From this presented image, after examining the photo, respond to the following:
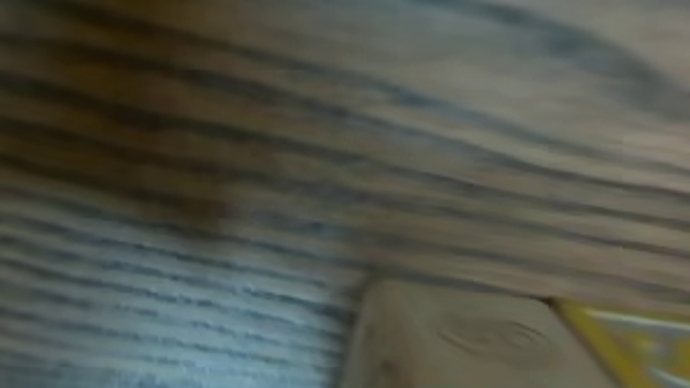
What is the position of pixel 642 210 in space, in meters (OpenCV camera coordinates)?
(0.045, 0.002, 0.121)

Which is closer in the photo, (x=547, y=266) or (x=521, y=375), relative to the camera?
(x=521, y=375)

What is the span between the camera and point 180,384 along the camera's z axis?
12.0 centimetres

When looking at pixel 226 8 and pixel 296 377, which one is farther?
pixel 296 377

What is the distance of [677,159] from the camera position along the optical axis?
119 millimetres

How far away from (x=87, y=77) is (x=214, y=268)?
0.034 metres

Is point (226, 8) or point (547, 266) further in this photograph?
point (547, 266)

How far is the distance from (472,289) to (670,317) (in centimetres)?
3.3

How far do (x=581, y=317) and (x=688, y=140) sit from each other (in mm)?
31

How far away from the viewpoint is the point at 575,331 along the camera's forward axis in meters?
0.117

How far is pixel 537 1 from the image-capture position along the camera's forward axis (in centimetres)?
10.8

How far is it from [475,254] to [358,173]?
0.076 feet

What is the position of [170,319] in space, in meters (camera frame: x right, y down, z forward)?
(-0.027, 0.020, 0.116)

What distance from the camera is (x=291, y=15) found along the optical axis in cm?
10.3

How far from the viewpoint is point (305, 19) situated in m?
0.104

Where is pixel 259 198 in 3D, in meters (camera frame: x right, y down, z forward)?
(-0.013, 0.001, 0.111)

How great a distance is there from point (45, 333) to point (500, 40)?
3.19 inches

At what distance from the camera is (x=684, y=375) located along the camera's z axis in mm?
110

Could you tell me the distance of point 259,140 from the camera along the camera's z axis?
0.108 metres

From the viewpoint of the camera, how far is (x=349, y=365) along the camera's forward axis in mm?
122
